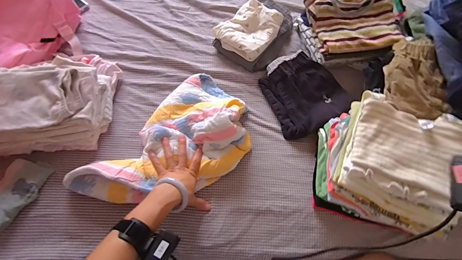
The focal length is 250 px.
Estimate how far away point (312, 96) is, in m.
0.65
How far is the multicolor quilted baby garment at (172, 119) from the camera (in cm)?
57.4
